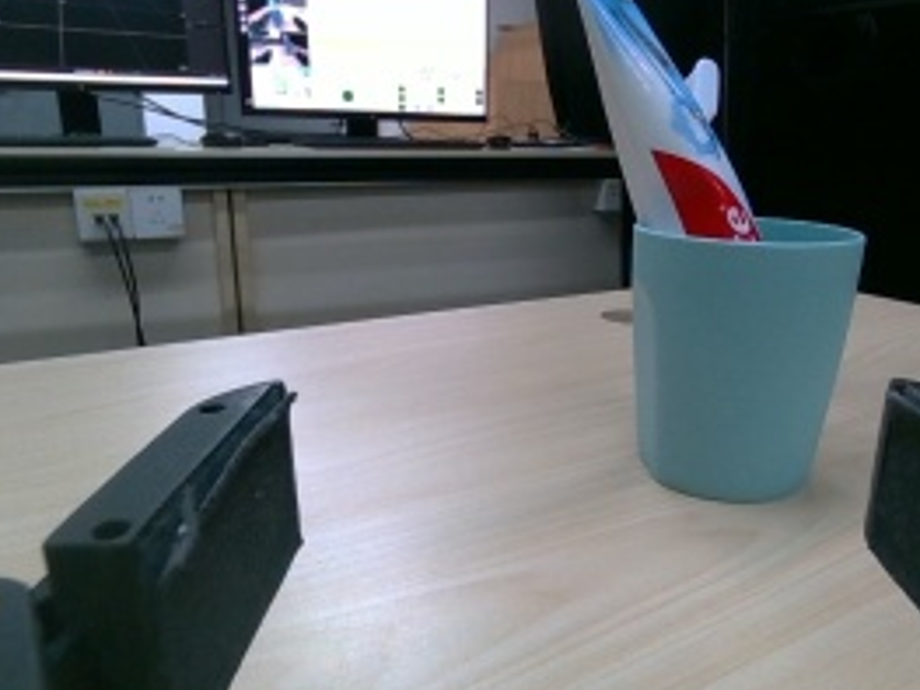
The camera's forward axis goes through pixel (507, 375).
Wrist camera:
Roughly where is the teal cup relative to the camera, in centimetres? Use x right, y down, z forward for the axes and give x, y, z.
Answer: (8.1, -2.4, 26.4)
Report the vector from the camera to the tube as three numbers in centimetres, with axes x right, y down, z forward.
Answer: (7.1, -6.8, 29.5)
